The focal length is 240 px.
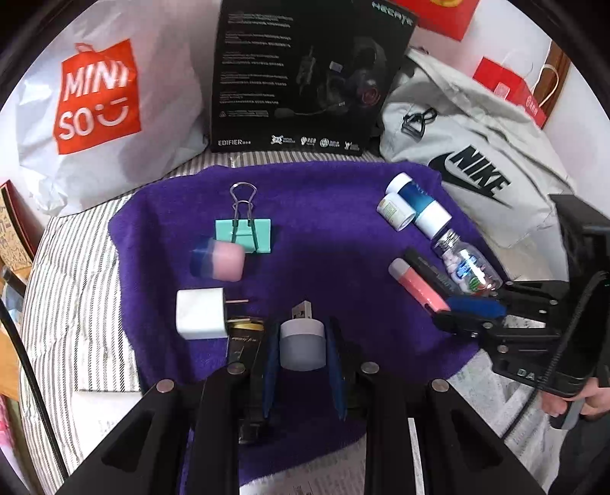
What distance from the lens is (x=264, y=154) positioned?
10.47 inches

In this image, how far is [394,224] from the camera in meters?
0.219

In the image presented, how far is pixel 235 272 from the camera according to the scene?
148 millimetres

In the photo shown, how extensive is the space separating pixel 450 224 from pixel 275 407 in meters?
0.266

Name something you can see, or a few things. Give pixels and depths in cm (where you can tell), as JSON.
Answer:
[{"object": "teal binder clip", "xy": [244, 234], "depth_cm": 16.9}, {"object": "black-gold tube", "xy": [244, 343]}, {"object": "headset box", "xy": [305, 72], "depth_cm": 18.8}, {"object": "white charger plug", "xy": [200, 318], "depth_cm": 12.0}, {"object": "purple towel", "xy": [336, 213], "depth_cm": 22.1}, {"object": "pink-blue eraser", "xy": [219, 261], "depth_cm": 13.8}]

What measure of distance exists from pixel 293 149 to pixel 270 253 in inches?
6.71

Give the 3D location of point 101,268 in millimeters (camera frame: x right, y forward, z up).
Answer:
(-172, 148, -4)

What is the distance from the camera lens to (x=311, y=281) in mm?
176

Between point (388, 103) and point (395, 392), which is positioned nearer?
point (395, 392)

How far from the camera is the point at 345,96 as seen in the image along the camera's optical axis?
0.221 m

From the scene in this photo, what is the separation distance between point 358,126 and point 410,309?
0.236m

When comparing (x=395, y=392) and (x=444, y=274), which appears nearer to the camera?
(x=395, y=392)

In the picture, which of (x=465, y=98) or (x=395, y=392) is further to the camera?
(x=465, y=98)

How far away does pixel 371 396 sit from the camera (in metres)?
0.065

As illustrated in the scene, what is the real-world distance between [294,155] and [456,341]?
0.277 meters

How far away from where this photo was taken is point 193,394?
0.219 feet

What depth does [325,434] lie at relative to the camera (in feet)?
0.384

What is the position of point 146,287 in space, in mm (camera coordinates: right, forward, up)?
(-96, 122, -14)
